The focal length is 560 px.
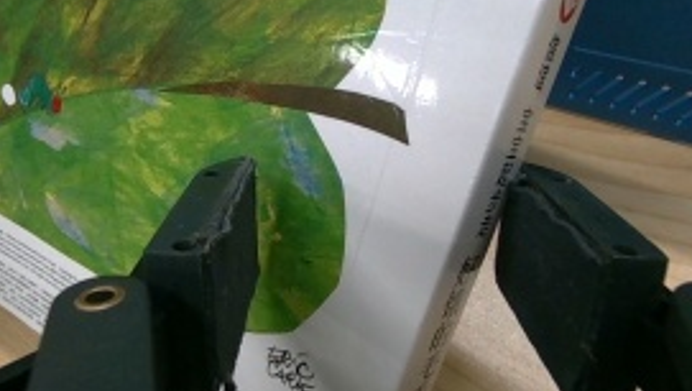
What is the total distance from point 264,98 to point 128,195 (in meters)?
0.041

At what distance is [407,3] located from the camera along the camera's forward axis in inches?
3.32

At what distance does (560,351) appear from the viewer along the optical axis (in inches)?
3.18

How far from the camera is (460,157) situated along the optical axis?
3.28 inches

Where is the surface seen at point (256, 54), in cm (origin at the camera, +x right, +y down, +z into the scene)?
(-1.5, -2.4, 9.5)

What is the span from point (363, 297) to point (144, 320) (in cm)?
4.1

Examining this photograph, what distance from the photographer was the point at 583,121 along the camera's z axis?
0.186 m

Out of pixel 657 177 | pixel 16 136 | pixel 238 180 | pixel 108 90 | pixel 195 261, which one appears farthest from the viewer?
pixel 657 177

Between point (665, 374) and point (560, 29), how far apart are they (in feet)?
0.161

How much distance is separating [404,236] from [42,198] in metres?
0.095

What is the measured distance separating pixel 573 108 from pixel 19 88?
6.51 inches

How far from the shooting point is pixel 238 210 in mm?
82

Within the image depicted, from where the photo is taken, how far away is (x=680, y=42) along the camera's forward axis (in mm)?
149

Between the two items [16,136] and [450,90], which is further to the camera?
[16,136]

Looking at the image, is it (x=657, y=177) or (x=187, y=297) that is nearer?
(x=187, y=297)

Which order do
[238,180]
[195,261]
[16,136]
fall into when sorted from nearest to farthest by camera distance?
[195,261]
[238,180]
[16,136]

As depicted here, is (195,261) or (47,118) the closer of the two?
(195,261)

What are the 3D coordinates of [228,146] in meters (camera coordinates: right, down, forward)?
(-0.021, -0.009, 0.100)

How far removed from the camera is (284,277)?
99mm

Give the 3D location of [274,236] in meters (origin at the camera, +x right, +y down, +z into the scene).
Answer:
(-0.013, 0.007, 0.099)

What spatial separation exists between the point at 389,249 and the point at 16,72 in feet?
0.337

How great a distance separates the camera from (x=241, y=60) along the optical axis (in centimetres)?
9.6

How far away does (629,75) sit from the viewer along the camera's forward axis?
0.544 feet
